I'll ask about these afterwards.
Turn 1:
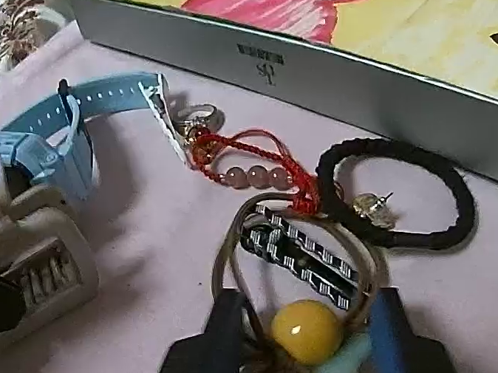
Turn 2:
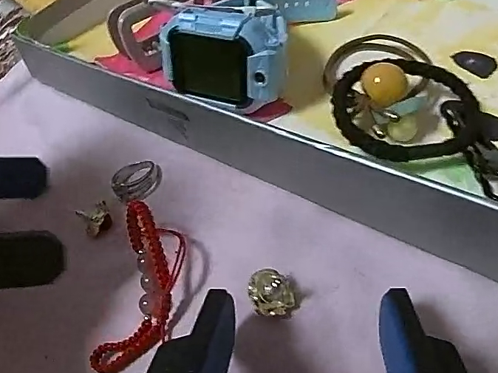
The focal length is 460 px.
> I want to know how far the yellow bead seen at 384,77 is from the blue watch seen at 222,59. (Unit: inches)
2.5
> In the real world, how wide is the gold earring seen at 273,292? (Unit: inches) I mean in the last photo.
0.6
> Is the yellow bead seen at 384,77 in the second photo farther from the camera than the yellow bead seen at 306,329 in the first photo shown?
yes
